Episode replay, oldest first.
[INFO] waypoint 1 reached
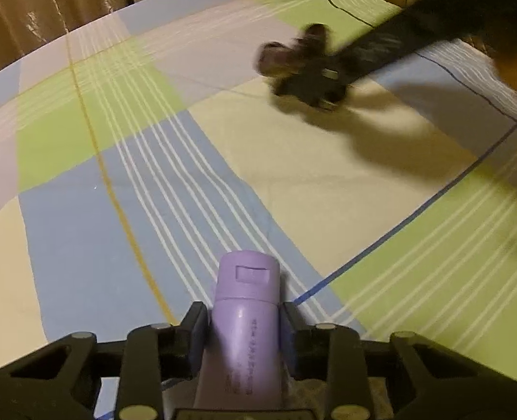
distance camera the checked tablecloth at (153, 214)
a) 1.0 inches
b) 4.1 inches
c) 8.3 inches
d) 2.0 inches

c

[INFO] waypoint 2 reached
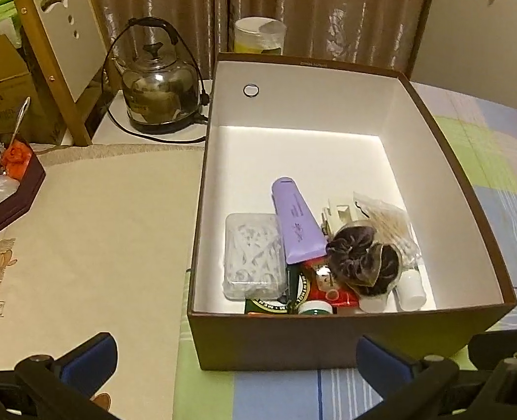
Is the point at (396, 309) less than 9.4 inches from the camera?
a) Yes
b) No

b

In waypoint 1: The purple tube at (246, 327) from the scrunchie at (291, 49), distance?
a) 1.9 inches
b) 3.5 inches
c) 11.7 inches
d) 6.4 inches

d

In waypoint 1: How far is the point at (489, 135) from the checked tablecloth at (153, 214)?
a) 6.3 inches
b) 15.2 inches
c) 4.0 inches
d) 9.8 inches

d

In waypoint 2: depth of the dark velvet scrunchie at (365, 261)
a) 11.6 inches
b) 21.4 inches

a

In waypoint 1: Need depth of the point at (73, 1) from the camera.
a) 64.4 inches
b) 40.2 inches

b

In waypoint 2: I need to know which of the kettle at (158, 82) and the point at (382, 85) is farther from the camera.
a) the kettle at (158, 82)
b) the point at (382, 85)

a

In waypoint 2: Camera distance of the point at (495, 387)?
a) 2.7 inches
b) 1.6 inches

a

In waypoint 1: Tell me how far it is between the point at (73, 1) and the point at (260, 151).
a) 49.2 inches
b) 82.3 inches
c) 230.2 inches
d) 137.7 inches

a

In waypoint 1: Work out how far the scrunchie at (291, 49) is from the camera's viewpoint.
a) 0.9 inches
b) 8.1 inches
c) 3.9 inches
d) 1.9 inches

b

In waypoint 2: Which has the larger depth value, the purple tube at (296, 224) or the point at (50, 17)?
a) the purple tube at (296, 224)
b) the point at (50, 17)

b

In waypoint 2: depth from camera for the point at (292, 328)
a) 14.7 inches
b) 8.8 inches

b

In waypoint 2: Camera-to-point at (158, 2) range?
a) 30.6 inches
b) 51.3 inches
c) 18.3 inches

b

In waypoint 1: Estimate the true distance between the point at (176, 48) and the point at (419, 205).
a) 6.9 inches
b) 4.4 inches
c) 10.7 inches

c

